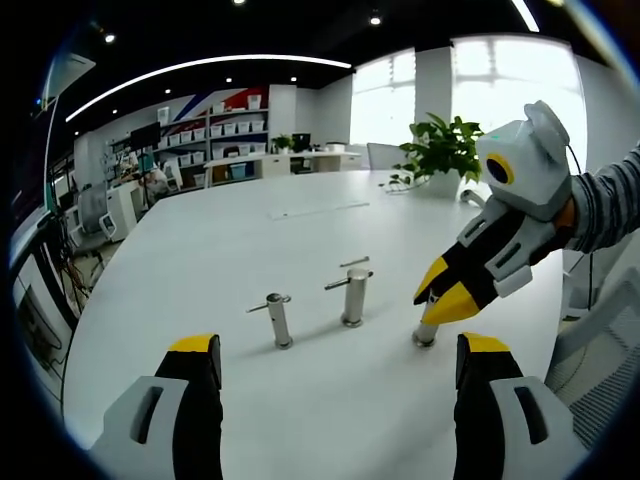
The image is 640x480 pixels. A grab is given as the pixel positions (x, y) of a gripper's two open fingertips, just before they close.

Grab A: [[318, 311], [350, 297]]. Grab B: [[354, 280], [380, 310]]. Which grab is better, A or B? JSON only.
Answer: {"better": "B", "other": "finger_hits_object"}

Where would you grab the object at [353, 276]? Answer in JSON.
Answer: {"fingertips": [[308, 315], [383, 288]]}

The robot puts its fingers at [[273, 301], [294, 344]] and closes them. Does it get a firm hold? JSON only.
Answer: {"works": true}

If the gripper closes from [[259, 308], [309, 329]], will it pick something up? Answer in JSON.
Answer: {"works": true}

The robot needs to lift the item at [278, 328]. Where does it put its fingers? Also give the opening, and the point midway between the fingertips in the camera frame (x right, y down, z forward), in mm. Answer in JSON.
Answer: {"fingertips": [[258, 312], [298, 332]], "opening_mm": 47, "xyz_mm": [-50, 69, 178]}

